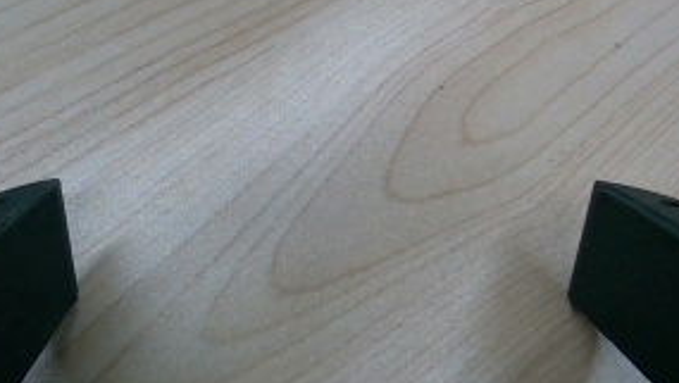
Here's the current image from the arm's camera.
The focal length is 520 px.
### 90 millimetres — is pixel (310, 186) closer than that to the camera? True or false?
False

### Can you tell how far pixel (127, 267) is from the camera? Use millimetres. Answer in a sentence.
The z-distance from the camera to pixel (127, 267) is 110 millimetres.

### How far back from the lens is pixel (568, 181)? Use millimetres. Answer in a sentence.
Pixel (568, 181) is at a depth of 135 millimetres.

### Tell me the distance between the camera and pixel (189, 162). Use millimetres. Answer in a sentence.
From the look of it, pixel (189, 162) is 122 millimetres from the camera.

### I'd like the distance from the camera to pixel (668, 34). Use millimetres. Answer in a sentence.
The image puts pixel (668, 34) at a depth of 160 millimetres.

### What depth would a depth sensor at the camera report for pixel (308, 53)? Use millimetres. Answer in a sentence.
The depth at pixel (308, 53) is 140 millimetres.

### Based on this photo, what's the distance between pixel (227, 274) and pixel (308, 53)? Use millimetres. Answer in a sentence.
Measured point to point, pixel (227, 274) and pixel (308, 53) are 65 millimetres apart.

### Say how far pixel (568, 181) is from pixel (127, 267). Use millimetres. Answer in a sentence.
The Euclidean distance from pixel (568, 181) to pixel (127, 267) measures 108 millimetres.

